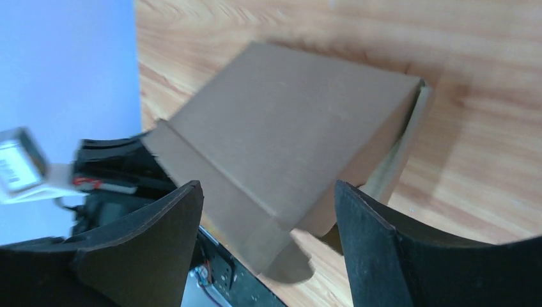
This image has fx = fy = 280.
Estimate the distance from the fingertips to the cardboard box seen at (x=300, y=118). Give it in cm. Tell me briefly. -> The cardboard box seen at (x=300, y=118) is 8.0 cm away.
